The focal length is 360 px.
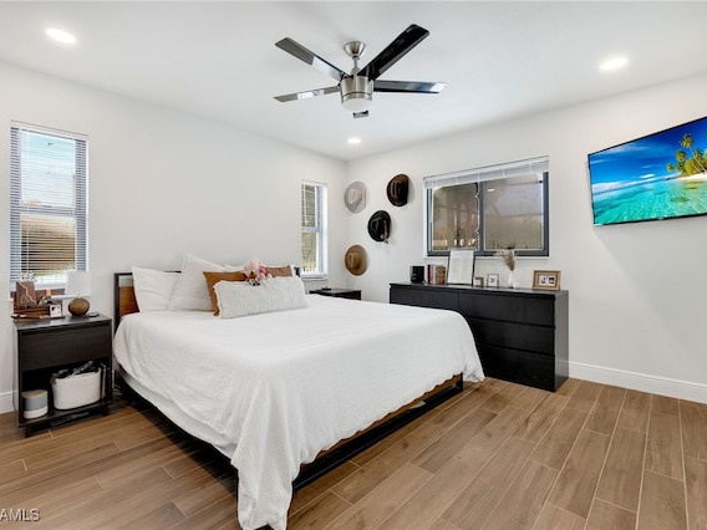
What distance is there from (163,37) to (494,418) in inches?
140

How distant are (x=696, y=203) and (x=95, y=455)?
4.58 metres

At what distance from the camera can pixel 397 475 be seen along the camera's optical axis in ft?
6.44

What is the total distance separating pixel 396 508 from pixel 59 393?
2430 millimetres

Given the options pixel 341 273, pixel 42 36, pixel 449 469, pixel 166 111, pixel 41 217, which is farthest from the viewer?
pixel 341 273

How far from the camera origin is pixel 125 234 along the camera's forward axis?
3.32m

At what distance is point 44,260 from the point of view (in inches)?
117

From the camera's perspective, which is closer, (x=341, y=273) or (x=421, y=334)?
(x=421, y=334)

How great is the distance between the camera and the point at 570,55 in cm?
265

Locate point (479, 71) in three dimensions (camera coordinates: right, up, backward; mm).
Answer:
(1015, 1555, -2899)

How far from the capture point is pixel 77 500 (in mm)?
1738

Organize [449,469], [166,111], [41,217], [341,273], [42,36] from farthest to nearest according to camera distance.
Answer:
[341,273] > [166,111] > [41,217] > [42,36] > [449,469]

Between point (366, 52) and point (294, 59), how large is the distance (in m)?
0.53

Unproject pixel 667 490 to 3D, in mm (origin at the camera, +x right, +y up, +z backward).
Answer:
(1595, -1145, -1835)

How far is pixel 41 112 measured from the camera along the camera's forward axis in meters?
2.91

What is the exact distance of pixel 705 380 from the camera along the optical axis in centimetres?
293

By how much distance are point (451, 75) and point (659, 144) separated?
5.83 ft

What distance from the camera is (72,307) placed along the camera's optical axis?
9.18ft

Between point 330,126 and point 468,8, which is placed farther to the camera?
point 330,126

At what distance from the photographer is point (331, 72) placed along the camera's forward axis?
232 cm

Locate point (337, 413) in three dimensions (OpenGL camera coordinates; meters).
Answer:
(-0.08, -0.79, -1.91)

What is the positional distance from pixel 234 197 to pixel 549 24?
130 inches

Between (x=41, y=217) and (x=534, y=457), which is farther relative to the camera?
(x=41, y=217)
